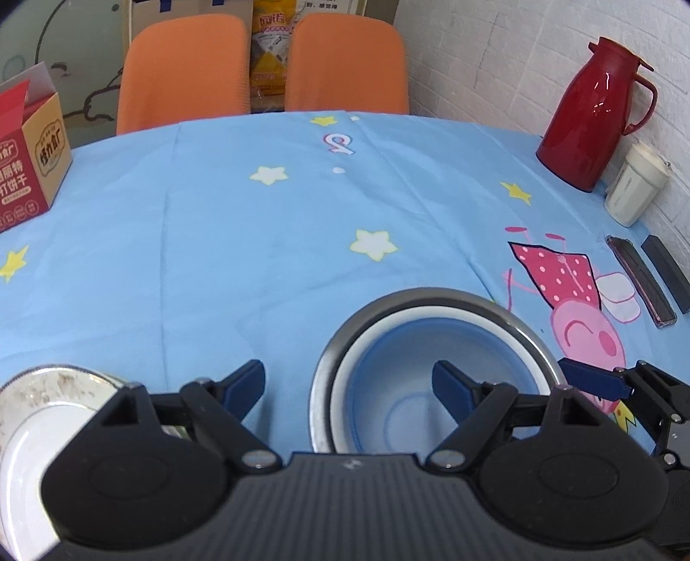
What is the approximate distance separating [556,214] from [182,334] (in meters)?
0.447

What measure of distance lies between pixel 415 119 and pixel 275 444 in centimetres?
50.6

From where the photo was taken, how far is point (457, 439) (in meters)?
0.069

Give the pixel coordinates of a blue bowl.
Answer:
[431, 358]

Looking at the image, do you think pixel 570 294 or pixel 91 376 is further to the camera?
pixel 570 294

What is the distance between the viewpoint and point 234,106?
66.5cm

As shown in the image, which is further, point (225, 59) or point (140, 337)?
point (225, 59)

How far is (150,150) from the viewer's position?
1.008 feet

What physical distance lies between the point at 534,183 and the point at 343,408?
449 millimetres

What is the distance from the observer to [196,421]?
0.075 m

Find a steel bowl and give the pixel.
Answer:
(509, 315)

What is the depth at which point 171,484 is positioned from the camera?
4.7cm

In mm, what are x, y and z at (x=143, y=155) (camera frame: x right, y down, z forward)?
(-255, -159, 300)

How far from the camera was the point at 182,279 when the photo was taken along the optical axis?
0.206m

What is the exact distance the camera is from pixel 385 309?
0.494 feet

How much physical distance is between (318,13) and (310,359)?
0.914 m

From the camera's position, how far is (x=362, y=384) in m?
0.143

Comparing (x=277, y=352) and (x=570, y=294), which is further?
(x=570, y=294)

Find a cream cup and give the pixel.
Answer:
(636, 186)

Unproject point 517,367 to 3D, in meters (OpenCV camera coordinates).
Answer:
(0.086, 0.043, 0.153)

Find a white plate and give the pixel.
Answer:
(39, 414)
